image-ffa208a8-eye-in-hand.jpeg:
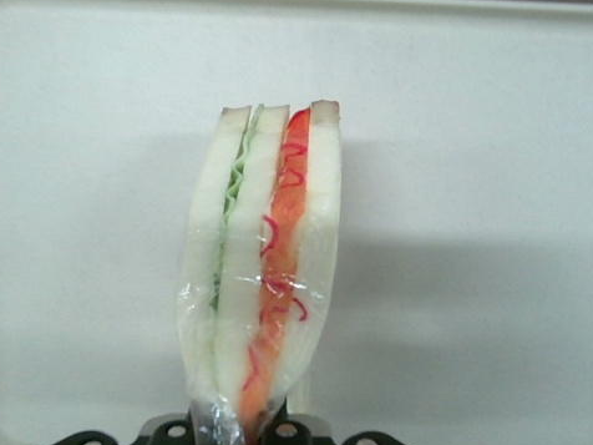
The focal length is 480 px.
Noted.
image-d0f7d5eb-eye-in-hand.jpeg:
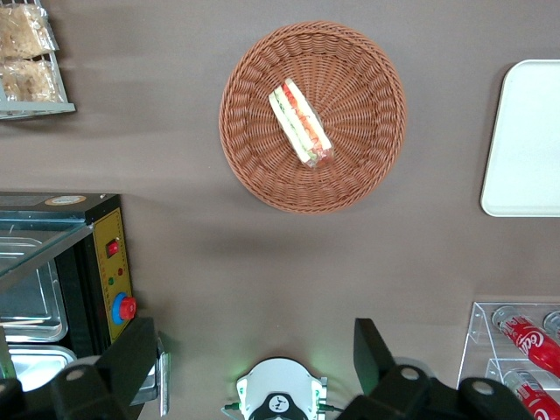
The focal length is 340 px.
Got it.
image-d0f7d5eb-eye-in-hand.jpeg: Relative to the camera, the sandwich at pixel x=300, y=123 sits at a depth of 0.492 m.
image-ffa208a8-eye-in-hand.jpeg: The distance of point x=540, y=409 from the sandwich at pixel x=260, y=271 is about 0.221 m.
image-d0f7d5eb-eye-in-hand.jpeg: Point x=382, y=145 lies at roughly 0.559 m from the camera.
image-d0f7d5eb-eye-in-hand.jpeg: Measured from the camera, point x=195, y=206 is 0.637 m away.
